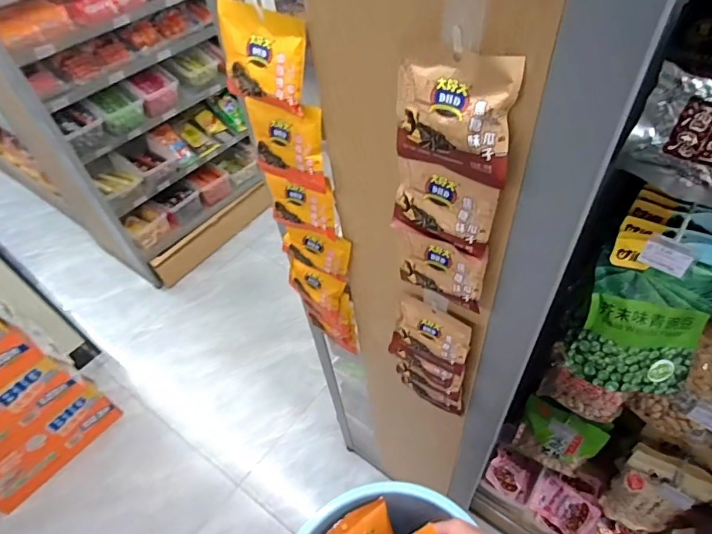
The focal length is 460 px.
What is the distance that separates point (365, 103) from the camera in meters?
0.471

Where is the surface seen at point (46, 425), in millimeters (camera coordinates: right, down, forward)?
(-975, 514, 1541)

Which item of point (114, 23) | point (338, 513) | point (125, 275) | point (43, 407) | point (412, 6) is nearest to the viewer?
point (412, 6)

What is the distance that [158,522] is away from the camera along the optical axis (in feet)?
5.043

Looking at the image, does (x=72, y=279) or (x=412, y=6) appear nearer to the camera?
(x=412, y=6)

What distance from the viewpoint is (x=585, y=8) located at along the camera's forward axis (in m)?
0.295

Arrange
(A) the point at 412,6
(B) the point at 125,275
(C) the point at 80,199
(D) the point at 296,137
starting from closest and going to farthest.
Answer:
1. (A) the point at 412,6
2. (D) the point at 296,137
3. (C) the point at 80,199
4. (B) the point at 125,275

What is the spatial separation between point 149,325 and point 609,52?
2063 mm

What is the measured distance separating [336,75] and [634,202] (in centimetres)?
48.8

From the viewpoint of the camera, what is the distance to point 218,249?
2.251 m

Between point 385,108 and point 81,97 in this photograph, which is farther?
point 81,97

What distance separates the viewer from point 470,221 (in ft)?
1.483

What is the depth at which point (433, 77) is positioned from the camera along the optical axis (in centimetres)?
39.0

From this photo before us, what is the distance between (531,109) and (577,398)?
709 millimetres

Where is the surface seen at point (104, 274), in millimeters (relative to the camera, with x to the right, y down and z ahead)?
(-1177, 43, 2312)

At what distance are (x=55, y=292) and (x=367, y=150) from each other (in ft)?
7.100

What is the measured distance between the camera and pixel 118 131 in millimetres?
1834

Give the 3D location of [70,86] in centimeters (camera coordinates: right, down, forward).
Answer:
(-93.0, -59.1, 166.9)

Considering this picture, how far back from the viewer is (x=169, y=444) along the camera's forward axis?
1.679 meters

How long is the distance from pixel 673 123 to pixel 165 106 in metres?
1.860

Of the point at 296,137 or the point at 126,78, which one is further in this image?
the point at 126,78

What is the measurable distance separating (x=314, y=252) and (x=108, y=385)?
61.47 inches

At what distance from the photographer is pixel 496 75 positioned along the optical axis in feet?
1.157
